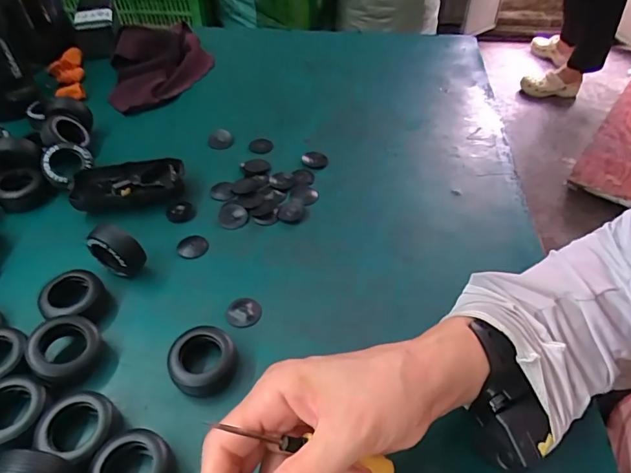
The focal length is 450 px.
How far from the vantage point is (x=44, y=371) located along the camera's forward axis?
315 millimetres

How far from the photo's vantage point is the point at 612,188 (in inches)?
51.69

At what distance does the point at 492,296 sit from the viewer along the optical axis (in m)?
0.292

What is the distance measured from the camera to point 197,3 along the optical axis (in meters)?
1.406

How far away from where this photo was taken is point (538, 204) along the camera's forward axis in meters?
1.397

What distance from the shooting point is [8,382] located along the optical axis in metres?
0.312

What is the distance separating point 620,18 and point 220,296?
1.973 m

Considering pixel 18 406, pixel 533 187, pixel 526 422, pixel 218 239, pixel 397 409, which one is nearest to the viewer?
pixel 397 409

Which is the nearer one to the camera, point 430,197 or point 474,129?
point 430,197

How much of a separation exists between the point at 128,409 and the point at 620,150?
157.8cm

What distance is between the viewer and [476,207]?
46.2cm

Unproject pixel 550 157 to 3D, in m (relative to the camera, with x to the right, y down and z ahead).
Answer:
(0.775, -0.259, 1.478)

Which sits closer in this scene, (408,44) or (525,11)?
(408,44)

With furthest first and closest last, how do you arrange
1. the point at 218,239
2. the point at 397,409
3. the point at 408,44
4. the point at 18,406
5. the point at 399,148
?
the point at 408,44
the point at 399,148
the point at 218,239
the point at 18,406
the point at 397,409

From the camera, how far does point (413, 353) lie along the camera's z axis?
0.245 metres

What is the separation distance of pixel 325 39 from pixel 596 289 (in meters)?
0.533

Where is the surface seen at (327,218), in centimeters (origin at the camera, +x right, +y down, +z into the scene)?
(1.2, -1.9, 45.7)

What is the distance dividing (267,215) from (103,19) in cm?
45.3

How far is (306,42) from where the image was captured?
684 millimetres

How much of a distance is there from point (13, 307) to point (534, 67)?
1.824 metres

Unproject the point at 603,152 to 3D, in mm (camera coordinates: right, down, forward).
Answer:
(883, -259, 1375)

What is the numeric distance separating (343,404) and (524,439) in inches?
4.57

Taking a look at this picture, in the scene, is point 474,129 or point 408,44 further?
point 408,44
